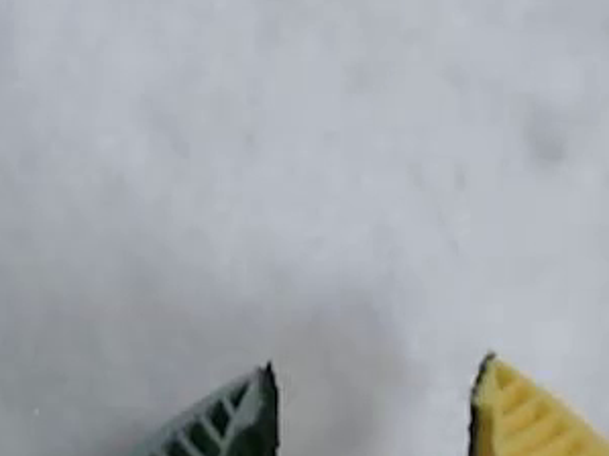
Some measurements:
- point-to-point distance pixel x=60, y=72–pixel x=227, y=68 (mm): 28
- pixel x=131, y=404 depth (from camera) (mm): 150
- pixel x=227, y=68 camera distance (mm): 158
- depth to pixel x=506, y=261 (mm): 152
- pixel x=506, y=261 / pixel x=17, y=155 distance (mm): 84
- estimated depth of pixel x=17, y=155 (mm): 156
- pixel x=585, y=288 to pixel x=575, y=23 straight line (mm): 46
